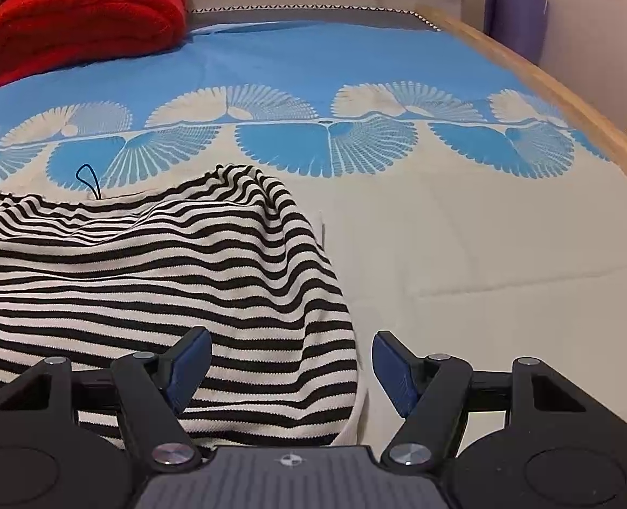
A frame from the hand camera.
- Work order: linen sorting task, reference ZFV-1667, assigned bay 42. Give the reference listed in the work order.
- Reference ZFV-1667
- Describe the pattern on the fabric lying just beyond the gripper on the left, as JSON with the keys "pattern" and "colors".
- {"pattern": "stripes", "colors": ["black", "white"]}
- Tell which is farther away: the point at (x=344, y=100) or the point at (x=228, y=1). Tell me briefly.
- My answer is the point at (x=228, y=1).
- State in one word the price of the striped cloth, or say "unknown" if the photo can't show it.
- Unknown
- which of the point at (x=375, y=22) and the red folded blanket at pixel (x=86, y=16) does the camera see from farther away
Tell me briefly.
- The point at (x=375, y=22) is more distant.
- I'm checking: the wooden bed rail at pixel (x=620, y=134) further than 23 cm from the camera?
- Yes.
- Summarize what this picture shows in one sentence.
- A black robotic gripper is held over a bed with a blue and cream sheet, on which a black-and-white striped cloth is spread out near a red folded textile.
